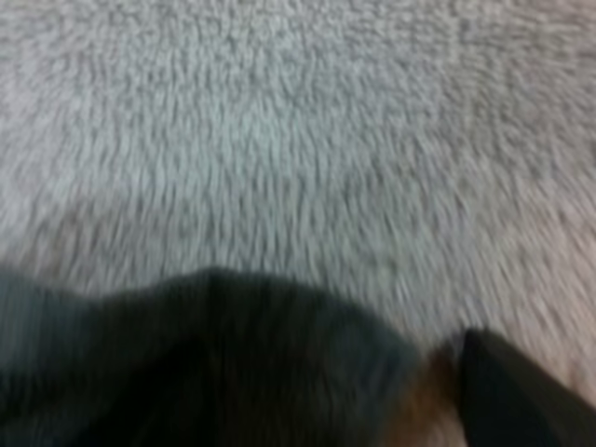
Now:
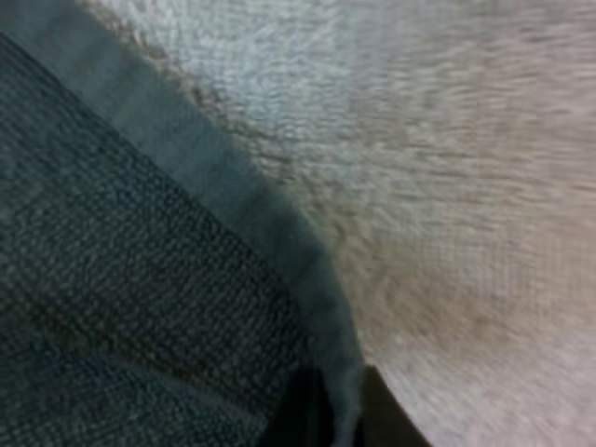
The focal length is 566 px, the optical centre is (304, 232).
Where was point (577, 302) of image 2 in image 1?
out of view
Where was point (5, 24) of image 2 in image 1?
out of view
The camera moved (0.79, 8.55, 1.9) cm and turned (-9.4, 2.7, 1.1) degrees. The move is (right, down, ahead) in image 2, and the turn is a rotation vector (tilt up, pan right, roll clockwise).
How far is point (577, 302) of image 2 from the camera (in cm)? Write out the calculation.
In image 1: out of view, so can't triangulate
Depth ≈ 14.6 cm
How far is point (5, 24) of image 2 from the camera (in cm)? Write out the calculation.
In image 1: out of view, so can't triangulate
Depth ≈ 11.1 cm
